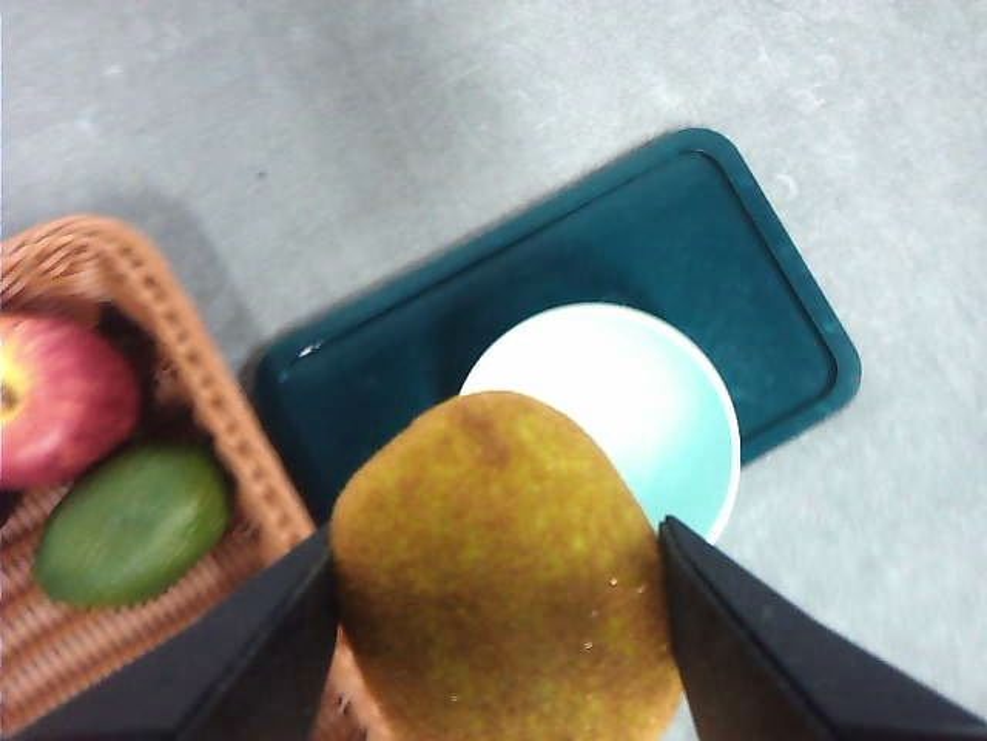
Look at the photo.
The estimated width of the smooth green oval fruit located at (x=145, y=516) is 5.4 cm.
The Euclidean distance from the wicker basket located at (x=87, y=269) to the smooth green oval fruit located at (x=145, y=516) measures 10.4 cm.
